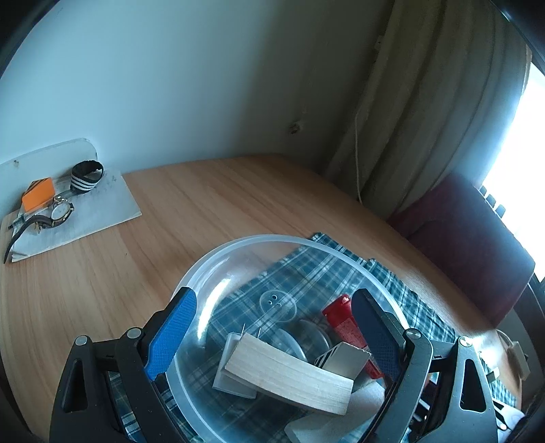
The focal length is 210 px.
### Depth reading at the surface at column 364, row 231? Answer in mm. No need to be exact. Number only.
381

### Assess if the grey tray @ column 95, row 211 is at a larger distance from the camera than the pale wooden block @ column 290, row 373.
yep

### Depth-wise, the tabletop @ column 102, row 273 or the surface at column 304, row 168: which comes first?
tabletop @ column 102, row 273

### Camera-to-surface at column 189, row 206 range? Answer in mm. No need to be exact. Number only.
258

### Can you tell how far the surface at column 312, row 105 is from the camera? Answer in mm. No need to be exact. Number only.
499

